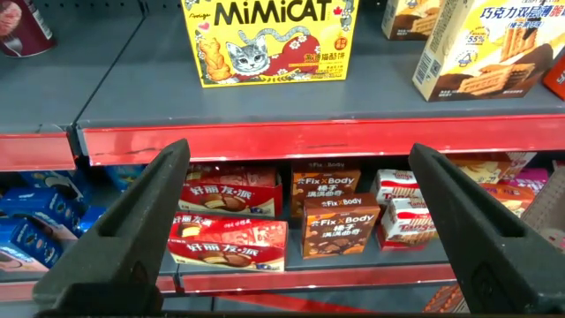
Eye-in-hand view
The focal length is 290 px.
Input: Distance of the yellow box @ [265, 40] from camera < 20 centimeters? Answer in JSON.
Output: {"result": false}
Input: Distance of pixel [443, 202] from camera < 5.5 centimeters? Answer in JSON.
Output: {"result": false}
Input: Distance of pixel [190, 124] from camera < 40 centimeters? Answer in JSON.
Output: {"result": true}
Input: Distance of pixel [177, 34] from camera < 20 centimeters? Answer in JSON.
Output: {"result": false}
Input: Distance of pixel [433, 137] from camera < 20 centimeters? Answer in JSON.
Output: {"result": false}
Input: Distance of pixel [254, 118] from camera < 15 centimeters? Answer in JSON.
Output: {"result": false}
